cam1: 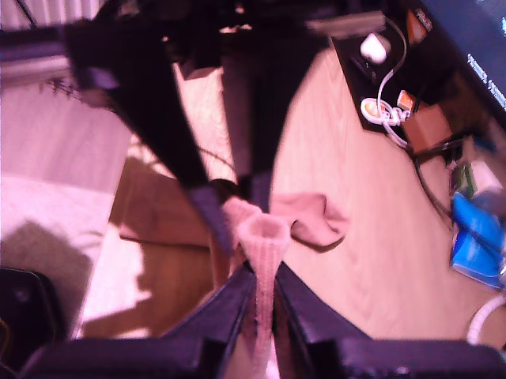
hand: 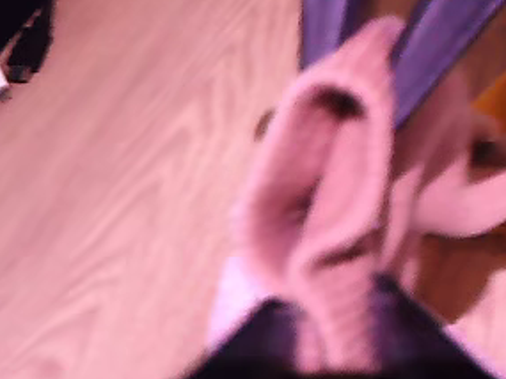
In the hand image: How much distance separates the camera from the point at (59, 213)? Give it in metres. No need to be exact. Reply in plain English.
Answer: Roughly 0.44 m.
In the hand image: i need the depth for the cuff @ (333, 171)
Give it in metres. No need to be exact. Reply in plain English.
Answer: 0.11 m from the camera.
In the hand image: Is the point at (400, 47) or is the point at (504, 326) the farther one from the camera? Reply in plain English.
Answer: It's the point at (504, 326).
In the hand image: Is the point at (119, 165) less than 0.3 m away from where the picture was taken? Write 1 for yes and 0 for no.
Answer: 0
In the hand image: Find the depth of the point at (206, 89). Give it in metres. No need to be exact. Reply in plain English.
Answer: That's 0.46 m.
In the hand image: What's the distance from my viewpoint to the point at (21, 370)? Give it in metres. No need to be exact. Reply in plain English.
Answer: About 0.40 m from the camera.
